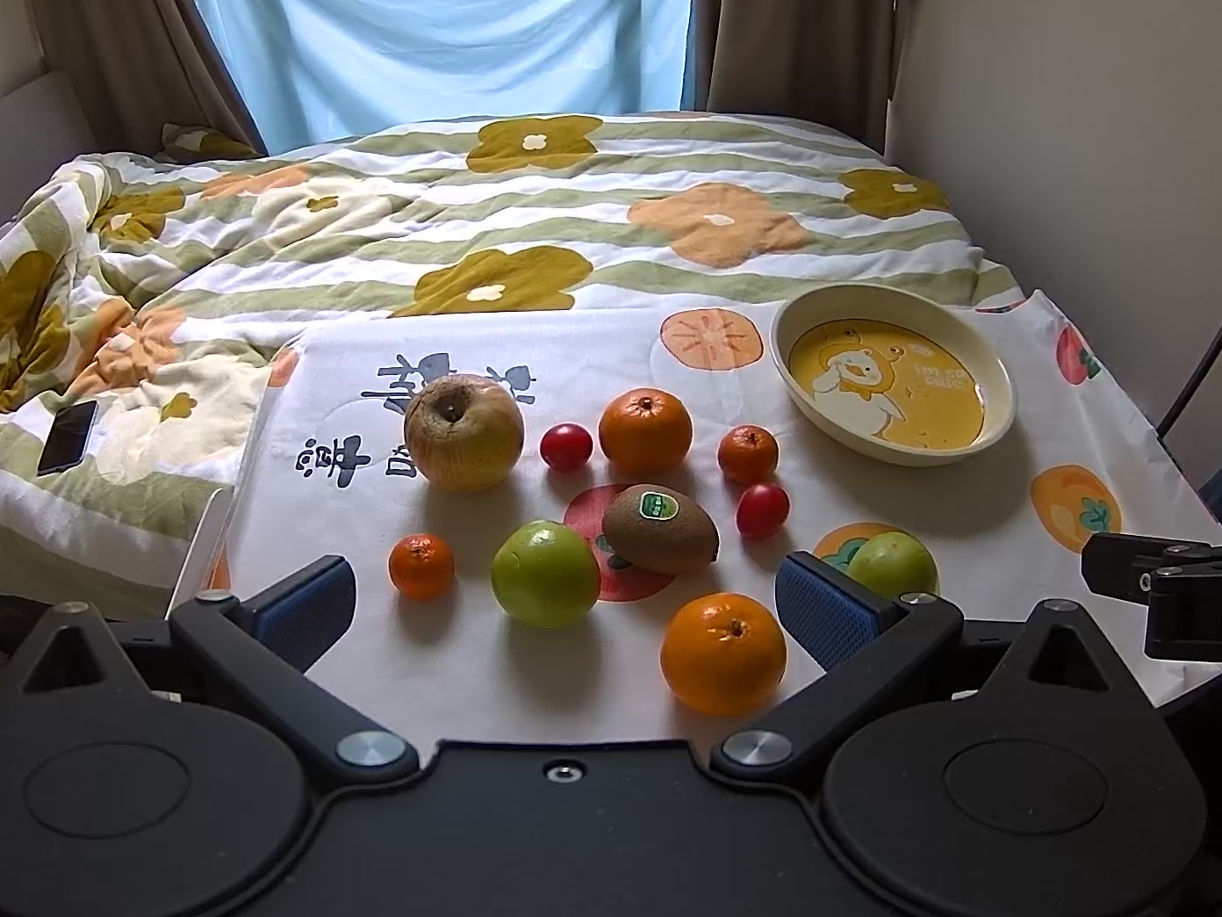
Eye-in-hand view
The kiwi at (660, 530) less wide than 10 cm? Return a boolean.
true
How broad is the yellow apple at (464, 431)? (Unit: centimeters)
about 7.2 cm
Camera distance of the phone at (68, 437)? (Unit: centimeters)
about 71.5 cm
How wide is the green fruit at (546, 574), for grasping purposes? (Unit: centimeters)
about 5.6 cm
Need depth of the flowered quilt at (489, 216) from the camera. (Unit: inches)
about 42.1 in
